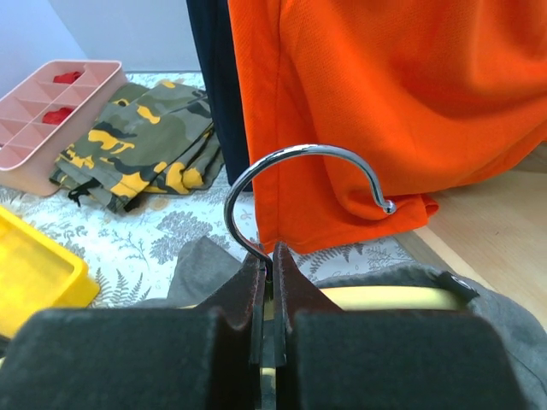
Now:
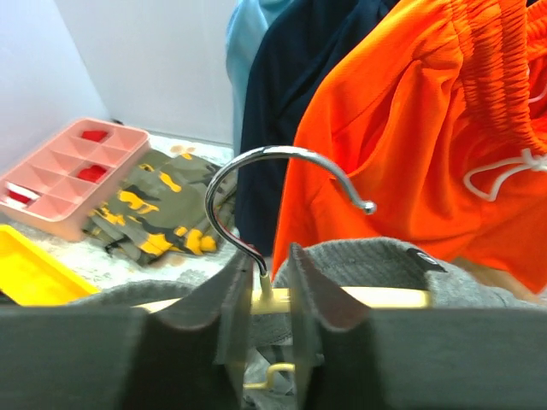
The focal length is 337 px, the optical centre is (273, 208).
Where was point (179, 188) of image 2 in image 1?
[158, 119]
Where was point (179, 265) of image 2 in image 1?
[161, 208]
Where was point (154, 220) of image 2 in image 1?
[129, 159]
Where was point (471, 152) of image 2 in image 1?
out of view
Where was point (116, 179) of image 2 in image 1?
[86, 119]
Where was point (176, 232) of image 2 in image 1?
[154, 169]
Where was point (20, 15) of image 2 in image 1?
out of view
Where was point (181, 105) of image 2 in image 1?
[160, 28]
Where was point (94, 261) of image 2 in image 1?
[66, 215]
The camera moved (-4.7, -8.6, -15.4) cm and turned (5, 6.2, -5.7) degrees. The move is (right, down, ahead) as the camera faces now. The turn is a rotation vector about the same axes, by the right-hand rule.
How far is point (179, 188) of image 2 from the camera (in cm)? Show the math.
Same point in image 1: (158, 119)
Lens distortion: small
Without the rotation = (158, 119) rotated by (-5, -6.2, 5.7) degrees = (127, 134)
Disparity in y = 134 − 188 = -54 px
Pixels from centre = 134 − 208 = -74 px
Depth = (focal length × move down − pixels from centre × move ahead) / disparity = (337 × (-8.6) − (-74) × (-15.4)) / (-54) = (-2898.2 − 1139.6) / (-54) = -4037.8 / (-54) = 74.8 cm
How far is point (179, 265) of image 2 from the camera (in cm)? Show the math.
Same point in image 1: (161, 208)
Lens distortion: small
Without the rotation = (161, 208) rotated by (-5, -6.2, 5.7) degrees = (118, 225)
Disparity in x = 118 − 179 = -61 px
Pixels from centre = 118 − 273 = -155 px
Depth = (focal length × move right − pixels from centre × move ahead) / disparity = (337 × (-4.7) − (-155) × (-15.4)) / (-61) = (-1583.9 − 2387) / (-61) = -3970.9 / (-61) = 65.1 cm
